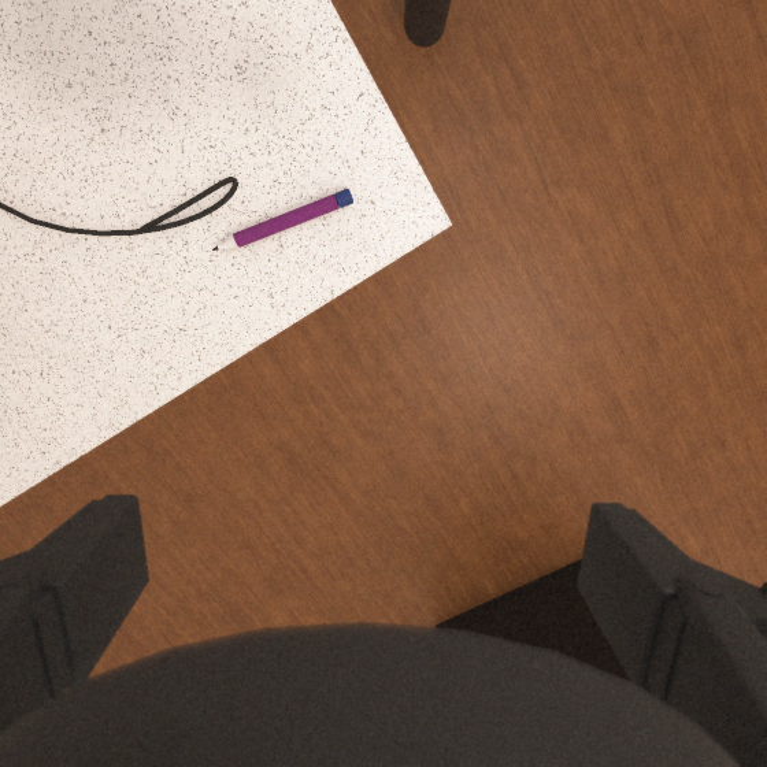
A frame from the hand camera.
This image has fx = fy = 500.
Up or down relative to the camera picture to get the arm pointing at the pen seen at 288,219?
Up.

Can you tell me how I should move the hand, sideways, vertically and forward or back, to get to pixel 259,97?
73 mm to the left; 143 mm up; 283 mm forward.

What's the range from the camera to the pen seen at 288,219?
342 mm.

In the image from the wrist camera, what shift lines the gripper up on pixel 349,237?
15 mm to the left; 55 mm up.

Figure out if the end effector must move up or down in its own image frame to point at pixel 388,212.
Up.

